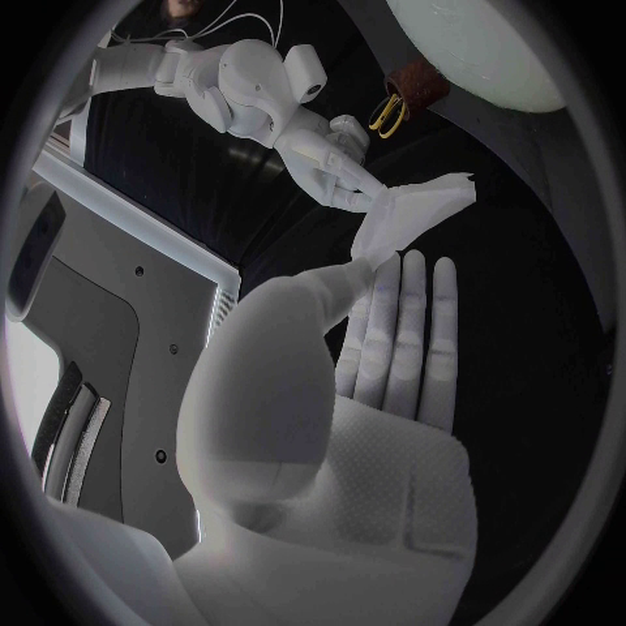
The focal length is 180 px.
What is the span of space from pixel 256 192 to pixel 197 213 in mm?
531

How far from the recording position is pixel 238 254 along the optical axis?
4.616 feet

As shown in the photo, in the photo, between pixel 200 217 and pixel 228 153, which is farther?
pixel 200 217

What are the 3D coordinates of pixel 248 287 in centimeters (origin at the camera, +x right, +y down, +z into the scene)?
(-52.2, -16.5, 132.2)

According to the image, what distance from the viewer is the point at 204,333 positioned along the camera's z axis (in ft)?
4.102

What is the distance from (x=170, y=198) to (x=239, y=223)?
1.951 ft

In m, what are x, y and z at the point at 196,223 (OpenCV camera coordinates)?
(-0.944, -0.575, 1.150)

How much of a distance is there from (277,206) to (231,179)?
32.2cm

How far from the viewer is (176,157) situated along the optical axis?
0.723m

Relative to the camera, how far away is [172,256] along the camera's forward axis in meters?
1.149

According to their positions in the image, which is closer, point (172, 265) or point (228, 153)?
point (228, 153)

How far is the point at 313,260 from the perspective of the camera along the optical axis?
784 millimetres

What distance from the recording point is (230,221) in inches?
44.55

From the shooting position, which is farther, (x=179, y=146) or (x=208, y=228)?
(x=208, y=228)

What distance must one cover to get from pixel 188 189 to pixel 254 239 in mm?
581

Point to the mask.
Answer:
(417,215)

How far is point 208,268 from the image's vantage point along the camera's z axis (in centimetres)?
132.9

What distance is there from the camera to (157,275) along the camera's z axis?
1052 millimetres
